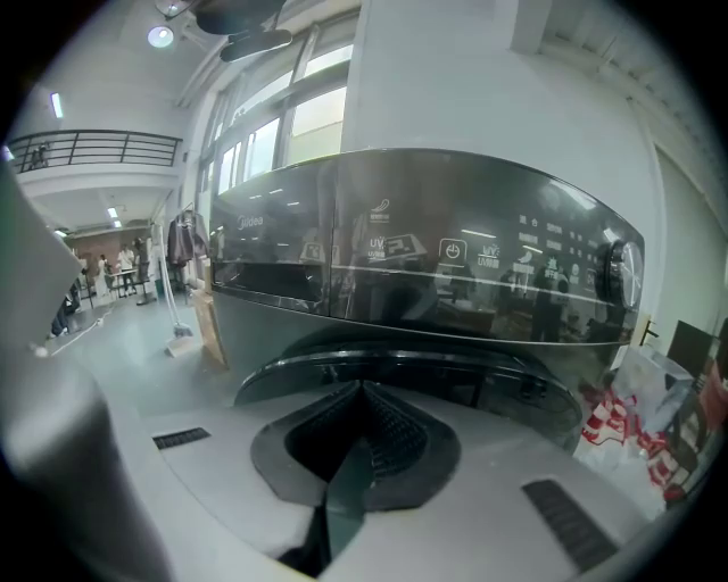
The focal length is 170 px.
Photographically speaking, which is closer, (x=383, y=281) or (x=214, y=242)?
(x=383, y=281)

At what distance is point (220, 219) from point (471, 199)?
10.76 inches

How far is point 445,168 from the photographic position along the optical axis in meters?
0.099

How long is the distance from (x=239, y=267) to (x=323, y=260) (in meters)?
0.117

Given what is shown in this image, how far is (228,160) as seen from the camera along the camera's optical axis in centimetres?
184.0

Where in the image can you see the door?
(477, 373)

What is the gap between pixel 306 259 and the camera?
0.471 ft

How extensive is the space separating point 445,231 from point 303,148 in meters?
2.024

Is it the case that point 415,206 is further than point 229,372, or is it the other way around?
point 229,372

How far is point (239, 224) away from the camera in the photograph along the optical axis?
164mm

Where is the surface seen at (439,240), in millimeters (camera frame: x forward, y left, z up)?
(110, -52, 38)

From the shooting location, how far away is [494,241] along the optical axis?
9.9 cm

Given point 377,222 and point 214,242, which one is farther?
point 214,242

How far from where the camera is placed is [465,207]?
0.330 feet

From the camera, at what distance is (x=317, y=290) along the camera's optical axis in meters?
0.146

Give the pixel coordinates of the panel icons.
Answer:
(453, 250)

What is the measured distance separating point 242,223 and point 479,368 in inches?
10.26

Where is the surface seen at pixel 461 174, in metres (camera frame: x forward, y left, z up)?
(0.097, -0.069, 0.085)

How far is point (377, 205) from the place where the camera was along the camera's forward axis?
0.117 meters
